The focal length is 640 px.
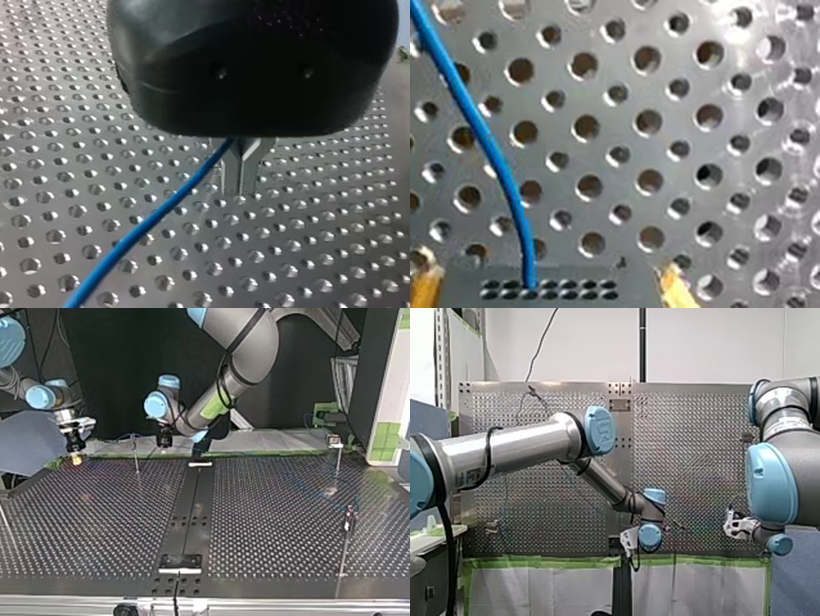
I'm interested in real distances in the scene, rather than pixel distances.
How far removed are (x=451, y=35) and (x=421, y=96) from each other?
0.069ft

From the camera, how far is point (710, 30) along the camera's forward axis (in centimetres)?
21.1

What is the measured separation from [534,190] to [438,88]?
0.046 metres

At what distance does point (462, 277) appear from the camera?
0.115m

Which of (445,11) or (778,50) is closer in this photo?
(445,11)

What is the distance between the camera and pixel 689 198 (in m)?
0.220

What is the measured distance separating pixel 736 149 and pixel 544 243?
7.1cm

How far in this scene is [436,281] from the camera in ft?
0.387

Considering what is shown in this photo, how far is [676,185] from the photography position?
0.218 metres

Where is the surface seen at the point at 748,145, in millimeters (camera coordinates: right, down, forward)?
(44, -3, 221)

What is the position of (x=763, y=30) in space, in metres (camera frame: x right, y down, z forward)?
(0.046, -0.039, 0.214)

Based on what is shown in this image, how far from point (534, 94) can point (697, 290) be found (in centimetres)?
8.9

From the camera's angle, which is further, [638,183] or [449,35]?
[638,183]

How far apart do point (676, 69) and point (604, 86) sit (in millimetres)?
24

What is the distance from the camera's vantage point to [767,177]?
22.6cm

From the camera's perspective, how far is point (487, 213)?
8.14 inches

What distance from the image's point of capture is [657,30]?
0.208 m

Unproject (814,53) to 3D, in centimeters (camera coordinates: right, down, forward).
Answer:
(6.3, -3.2, 21.9)

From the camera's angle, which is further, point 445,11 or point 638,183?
point 638,183

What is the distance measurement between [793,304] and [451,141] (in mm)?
135

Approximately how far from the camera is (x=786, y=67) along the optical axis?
218 mm
